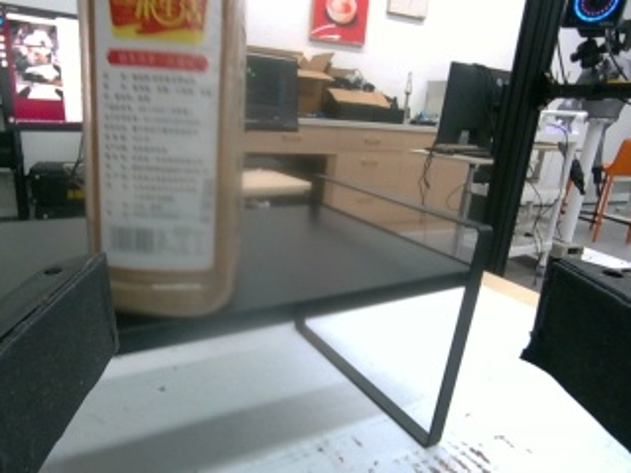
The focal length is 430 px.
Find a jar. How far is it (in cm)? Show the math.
Location: (160, 148)
Edge pixels: (91, 158), (241, 158)
Span in pixels = 241 − 91 = 150 px
True span ≈ 6.5 cm
Distance from the camera = focal length × true span ÷ span in pixels = 430 × 6.5 ÷ 150 = 18.6 cm
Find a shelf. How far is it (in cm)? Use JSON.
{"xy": [334, 257], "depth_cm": 30.5}
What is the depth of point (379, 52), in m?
3.424
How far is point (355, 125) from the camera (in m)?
2.959
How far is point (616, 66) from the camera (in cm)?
118.1
